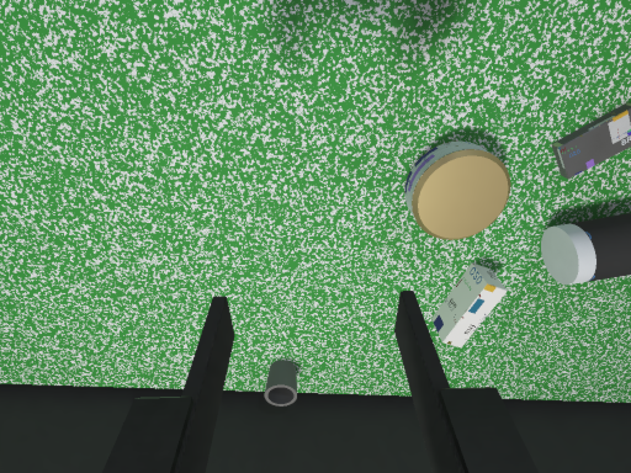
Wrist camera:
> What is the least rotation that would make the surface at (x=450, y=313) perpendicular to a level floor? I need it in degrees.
0 deg
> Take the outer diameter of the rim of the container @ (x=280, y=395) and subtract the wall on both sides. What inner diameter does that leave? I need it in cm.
3.1cm
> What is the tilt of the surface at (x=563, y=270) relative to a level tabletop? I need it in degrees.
90 deg
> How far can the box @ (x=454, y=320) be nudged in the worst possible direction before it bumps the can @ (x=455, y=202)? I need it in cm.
5.5cm
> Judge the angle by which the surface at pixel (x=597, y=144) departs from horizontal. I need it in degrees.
0 deg
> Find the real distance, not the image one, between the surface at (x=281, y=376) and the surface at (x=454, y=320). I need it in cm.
20.8cm
